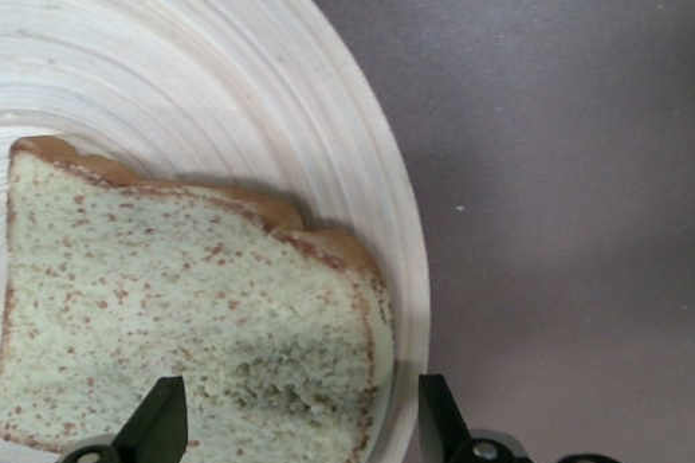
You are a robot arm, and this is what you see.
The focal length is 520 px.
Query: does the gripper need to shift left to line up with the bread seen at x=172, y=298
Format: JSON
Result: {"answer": true}
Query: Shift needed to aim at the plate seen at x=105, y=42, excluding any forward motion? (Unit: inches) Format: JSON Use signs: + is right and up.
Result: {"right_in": -2.6, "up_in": 4.4}
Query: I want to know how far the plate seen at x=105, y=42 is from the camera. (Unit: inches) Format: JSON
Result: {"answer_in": 6.7}
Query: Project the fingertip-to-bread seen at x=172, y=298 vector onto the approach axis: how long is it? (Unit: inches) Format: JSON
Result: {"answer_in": 0.4}
